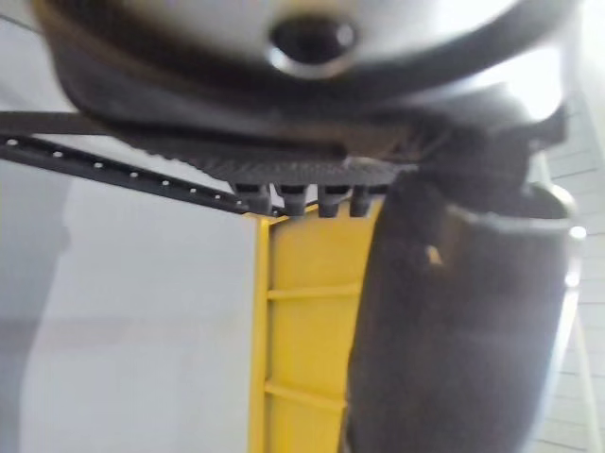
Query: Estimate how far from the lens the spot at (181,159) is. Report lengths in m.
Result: around 0.064 metres
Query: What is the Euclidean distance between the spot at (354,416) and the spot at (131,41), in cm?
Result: around 8.2 centimetres
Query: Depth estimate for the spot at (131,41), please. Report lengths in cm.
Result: around 4.0 centimetres
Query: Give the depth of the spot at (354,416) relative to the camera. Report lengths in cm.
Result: around 6.6 centimetres
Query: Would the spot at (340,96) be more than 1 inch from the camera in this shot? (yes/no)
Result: yes
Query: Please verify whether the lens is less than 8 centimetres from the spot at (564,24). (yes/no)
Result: yes
